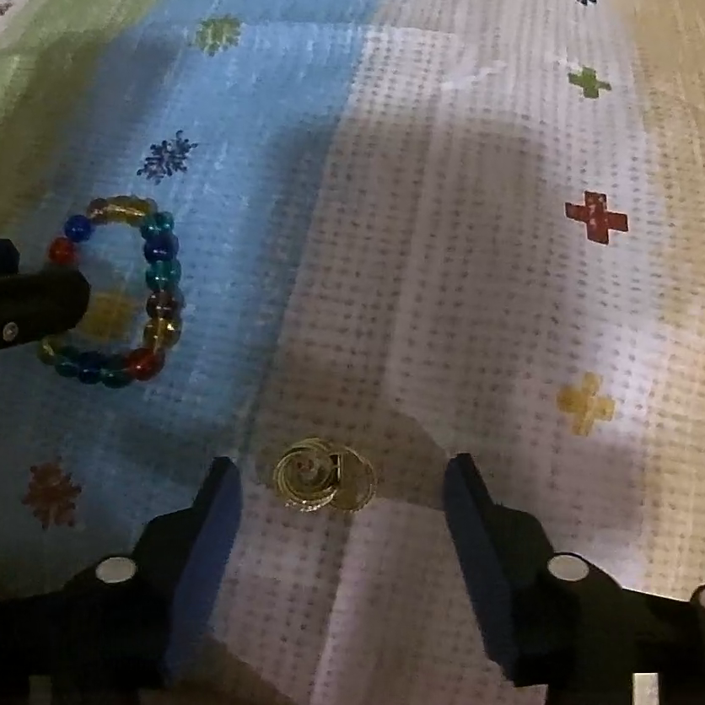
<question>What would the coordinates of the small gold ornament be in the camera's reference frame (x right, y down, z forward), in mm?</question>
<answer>-7, 32, 128</answer>
